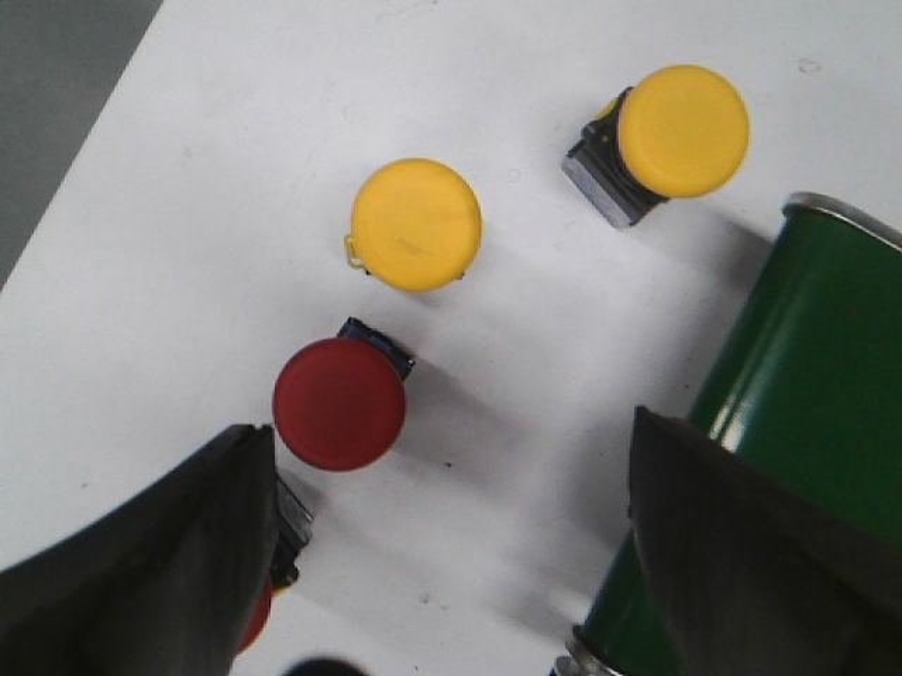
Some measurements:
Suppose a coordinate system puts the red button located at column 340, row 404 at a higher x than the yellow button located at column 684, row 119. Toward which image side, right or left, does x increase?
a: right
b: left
b
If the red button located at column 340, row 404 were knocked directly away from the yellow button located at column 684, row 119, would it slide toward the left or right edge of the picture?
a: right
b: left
b
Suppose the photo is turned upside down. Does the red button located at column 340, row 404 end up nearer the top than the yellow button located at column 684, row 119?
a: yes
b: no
a
